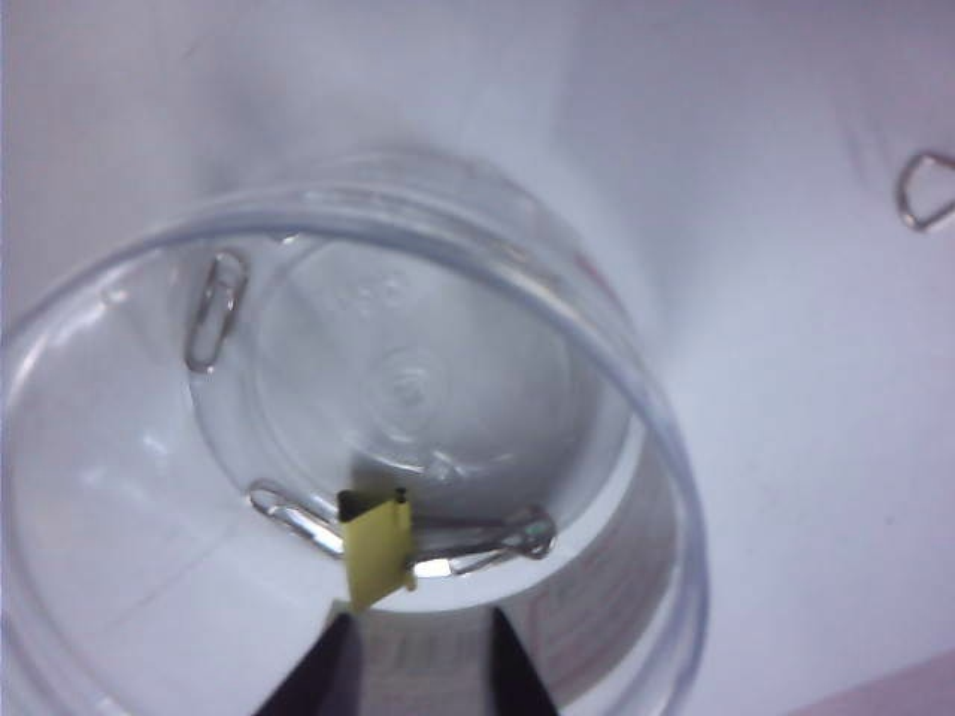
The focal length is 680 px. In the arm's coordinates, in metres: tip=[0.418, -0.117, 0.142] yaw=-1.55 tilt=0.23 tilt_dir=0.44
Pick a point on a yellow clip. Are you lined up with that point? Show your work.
Yellow clip: at (376, 545)
Spot straight below the gripper: (472, 462)
Gap right in the picture ≈ -0.018 m
Gap up in the picture ≈ -0.015 m
Picture right, in the arm's axes = (cos(yaw), sin(yaw)) = (cos(-1.55), sin(-1.55)) = (0.021, -1.000)
Picture up, in the arm's axes = (-sin(yaw), cos(yaw)) = (1.000, 0.021)
Move = gap right * picture right + gap up * picture up = -0.018 * (0.021, -1.000) + (-0.015) * (1.000, 0.021) = (-0.015, 0.018) m
New position = tip + move = (0.418, -0.117) + (-0.015, 0.018) = (0.403, -0.099) m
Distance to move = sqrt((-0.015)^2 + 0.018^2) = 0.023 m
Lined up (within 0.02 m)? 0.023 >= 0.02, so no
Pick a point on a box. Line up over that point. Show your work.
Box: at (627, 388)
Spot straight below the gripper: (472, 462)
Gap right in the picture ≈ 0.032 m
Gap up in the picture ≈ 0.018 m
Picture right, in the arm's axes = (cos(yaw), sin(yaw)) = (cos(-1.55), sin(-1.55)) = (0.021, -1.000)
Picture up, in the arm's axes = (-sin(yaw), cos(yaw)) = (1.000, 0.021)
Move = gap right * picture right + gap up * picture up = 0.032 * (0.021, -1.000) + 0.018 * (1.000, 0.021) = (0.019, -0.032) m
New position = tip + move = (0.418, -0.117) + (0.019, -0.032) = (0.437, -0.149) m
Distance to move = sqrt(0.019^2 + (-0.032)^2) = 0.037 m
Lined up to begin with (within 0.02 m)? 0.037 >= 0.02, so no
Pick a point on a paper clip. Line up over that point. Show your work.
Paper clip: at (214, 312)
Spot straight below the gripper: (472, 462)
Gap right in the picture ≈ -0.053 m
Gap up in the picture ≈ 0.031 m
Picture right, in the arm's axes = (cos(yaw), sin(yaw)) = (cos(-1.55), sin(-1.55)) = (0.021, -1.000)
Picture up, in the arm's axes = (-sin(yaw), cos(yaw)) = (1.000, 0.021)
Move = gap right * picture right + gap up * picture up = -0.053 * (0.021, -1.000) + 0.031 * (1.000, 0.021) = (0.030, 0.054) m
New position = tip + move = (0.418, -0.117) + (0.030, 0.054) = (0.448, -0.063) m
Distance to move = sqrt(0.030^2 + 0.054^2) = 0.062 m
Lined up to begin with (within 0.02 m)? 0.062 >= 0.02, so no
